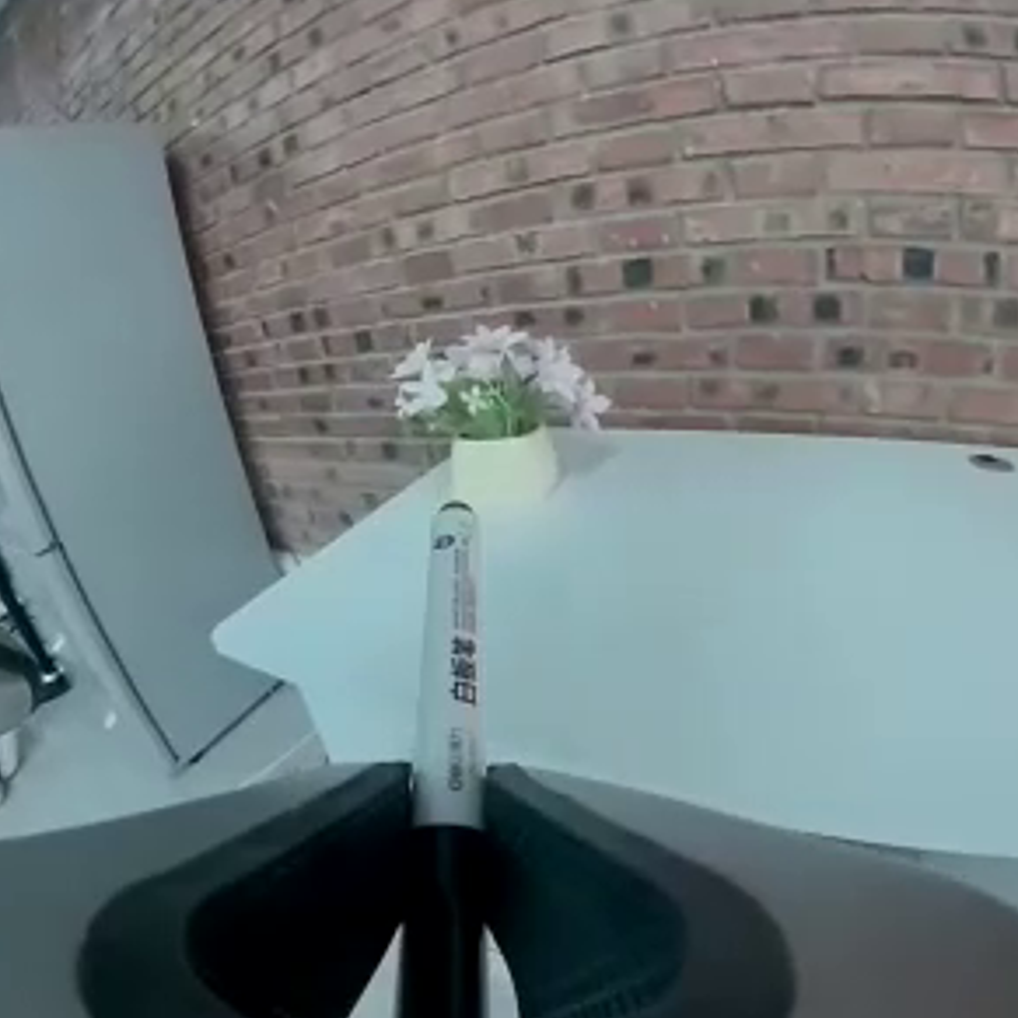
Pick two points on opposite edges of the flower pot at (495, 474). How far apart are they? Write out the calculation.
Actual span ≈ 12.4 cm
Edge pixels: (454, 476), (558, 463)
Apparent span = sqrt((558 - 454)^2 + (476 - 463)^2) = 105 px
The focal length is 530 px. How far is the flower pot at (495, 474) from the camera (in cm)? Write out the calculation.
Depth = focal length * actual span / apparent span = 530 * 12.4 / 105 = 62.6 cm
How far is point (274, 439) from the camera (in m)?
1.33
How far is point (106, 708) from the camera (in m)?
1.22
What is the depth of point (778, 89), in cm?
51.2
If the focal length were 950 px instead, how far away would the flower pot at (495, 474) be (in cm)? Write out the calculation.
Depth = focal length * actual span / apparent span = 950 * 12.4 / 105 = 112.2 cm
